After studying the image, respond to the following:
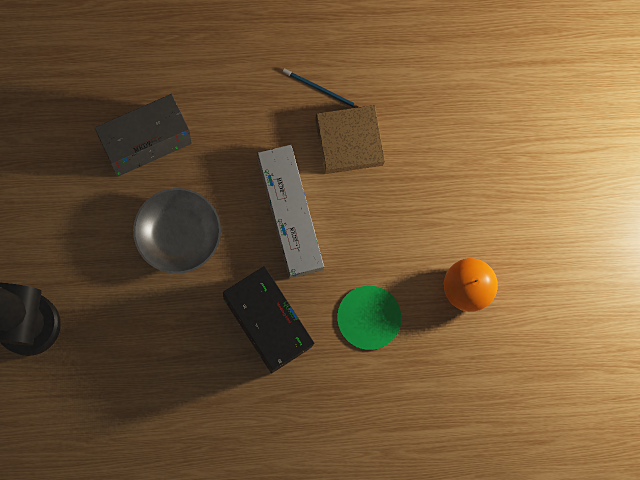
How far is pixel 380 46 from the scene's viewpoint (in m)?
1.76

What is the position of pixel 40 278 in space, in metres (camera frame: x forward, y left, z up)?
(1.663, 0.406, -0.056)

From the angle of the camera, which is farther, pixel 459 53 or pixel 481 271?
pixel 459 53

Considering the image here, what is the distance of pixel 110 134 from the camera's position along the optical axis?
162.9cm

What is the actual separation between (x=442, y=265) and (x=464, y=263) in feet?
0.21

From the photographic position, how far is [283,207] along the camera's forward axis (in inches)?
65.83

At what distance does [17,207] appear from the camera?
1.68 meters

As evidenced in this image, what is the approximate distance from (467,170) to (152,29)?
1.721 ft

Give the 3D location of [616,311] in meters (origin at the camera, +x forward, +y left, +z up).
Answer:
(1.713, -0.443, -0.107)

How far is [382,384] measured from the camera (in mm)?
1669

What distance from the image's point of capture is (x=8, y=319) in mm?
1444

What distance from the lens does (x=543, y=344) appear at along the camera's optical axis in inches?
66.77

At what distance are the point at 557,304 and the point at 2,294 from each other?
2.636 feet

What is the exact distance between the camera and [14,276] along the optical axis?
5.450 ft

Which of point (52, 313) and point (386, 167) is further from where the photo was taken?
point (386, 167)

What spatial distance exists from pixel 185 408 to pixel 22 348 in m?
0.24

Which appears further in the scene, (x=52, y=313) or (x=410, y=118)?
(x=410, y=118)
